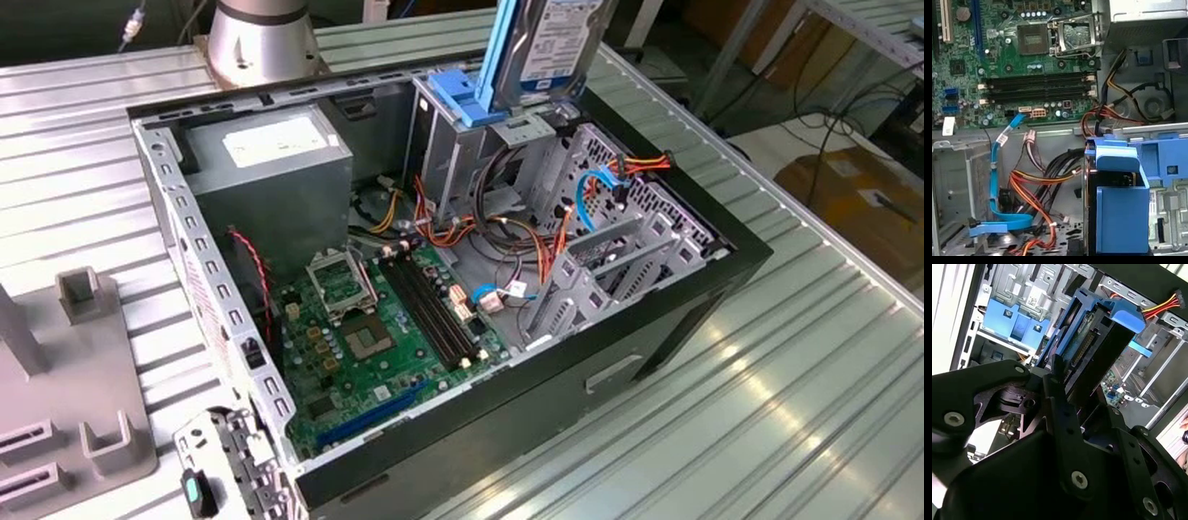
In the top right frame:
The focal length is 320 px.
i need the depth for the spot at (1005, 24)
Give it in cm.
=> 46.0
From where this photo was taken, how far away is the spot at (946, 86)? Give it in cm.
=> 46.6
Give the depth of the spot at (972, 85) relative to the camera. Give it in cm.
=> 46.4
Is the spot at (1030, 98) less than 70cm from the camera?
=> Yes
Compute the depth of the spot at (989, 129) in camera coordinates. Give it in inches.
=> 18.4
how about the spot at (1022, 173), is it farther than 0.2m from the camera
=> Yes
